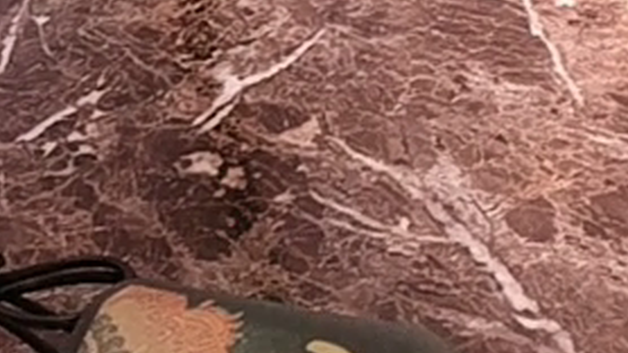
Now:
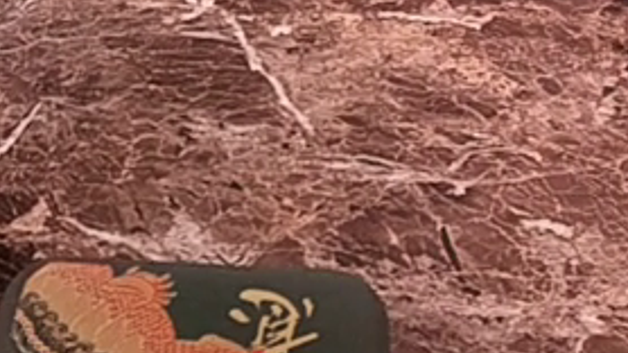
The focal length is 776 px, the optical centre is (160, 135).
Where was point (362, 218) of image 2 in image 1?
[615, 194]
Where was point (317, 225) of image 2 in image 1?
[571, 191]
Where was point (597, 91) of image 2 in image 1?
out of view
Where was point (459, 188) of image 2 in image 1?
out of view
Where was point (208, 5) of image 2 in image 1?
out of view
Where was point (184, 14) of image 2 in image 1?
out of view
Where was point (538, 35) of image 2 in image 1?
out of view
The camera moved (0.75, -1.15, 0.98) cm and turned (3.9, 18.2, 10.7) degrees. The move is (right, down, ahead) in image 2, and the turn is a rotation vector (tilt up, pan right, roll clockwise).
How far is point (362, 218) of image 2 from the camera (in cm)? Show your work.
Match in image 1: (615, 194)
Lens distortion: too large to triangulate
Estimated depth: about 22.7 cm
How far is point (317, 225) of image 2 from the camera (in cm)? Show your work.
Match in image 1: (571, 191)
Lens distortion: too large to triangulate
Estimated depth: about 22.9 cm
